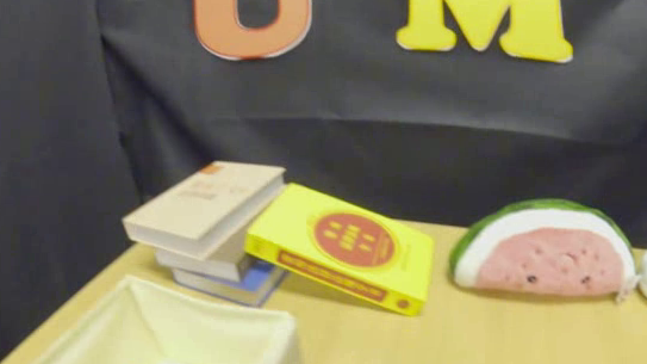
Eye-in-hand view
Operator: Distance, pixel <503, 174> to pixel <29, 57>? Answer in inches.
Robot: about 46.4 inches
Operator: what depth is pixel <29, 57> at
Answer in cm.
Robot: about 70.5 centimeters
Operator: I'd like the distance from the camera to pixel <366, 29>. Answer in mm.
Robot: about 755 millimeters
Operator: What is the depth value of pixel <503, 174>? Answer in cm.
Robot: about 76.3 centimeters
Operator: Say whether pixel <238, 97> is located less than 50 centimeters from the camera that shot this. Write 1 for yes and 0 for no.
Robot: 0
